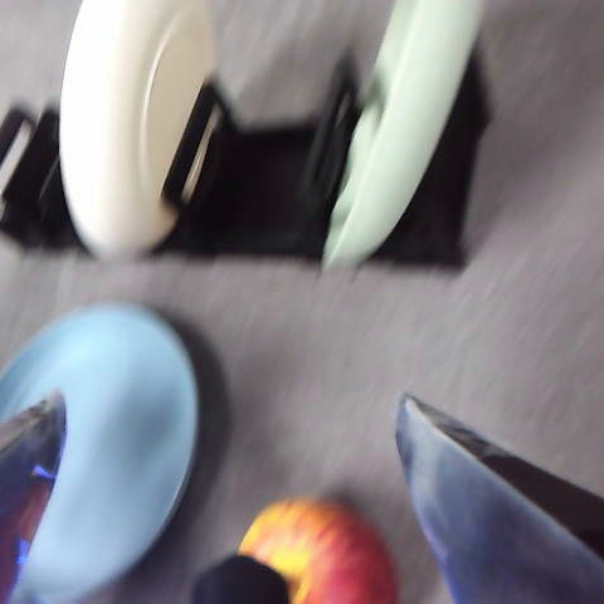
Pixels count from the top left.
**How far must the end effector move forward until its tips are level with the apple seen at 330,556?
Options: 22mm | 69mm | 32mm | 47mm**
69mm

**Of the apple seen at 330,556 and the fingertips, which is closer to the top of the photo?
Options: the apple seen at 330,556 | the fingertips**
the fingertips

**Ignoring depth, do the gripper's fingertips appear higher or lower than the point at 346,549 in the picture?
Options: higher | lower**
higher

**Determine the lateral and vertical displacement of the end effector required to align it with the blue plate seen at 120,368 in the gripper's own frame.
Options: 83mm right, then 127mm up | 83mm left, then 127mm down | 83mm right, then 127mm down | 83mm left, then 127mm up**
83mm left, then 127mm down

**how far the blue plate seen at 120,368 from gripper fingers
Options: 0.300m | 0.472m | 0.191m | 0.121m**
0.300m

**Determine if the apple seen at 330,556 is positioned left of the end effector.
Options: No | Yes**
No

